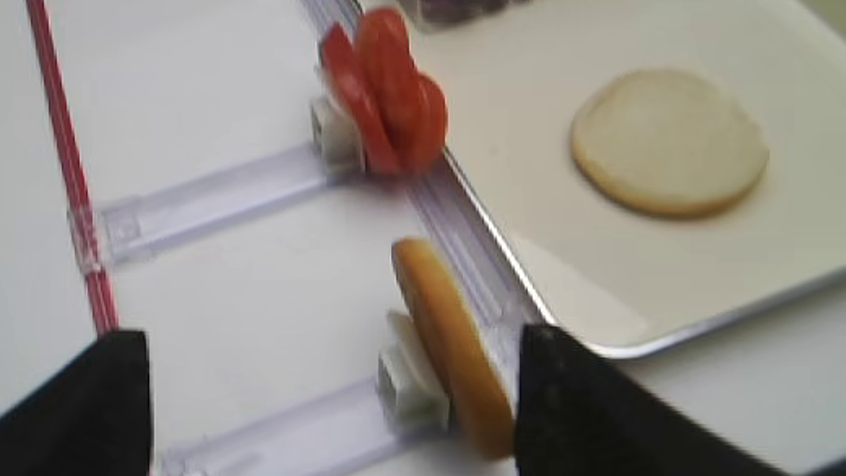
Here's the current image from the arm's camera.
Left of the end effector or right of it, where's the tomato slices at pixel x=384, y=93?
right
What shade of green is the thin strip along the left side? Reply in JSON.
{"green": false, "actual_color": "red"}
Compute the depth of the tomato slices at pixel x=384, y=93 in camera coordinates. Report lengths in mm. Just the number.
393
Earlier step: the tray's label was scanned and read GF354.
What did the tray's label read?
The tray's label read GF354.
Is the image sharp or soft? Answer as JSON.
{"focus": "soft, slightly blurry"}
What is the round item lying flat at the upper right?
A pale, bun-like disc
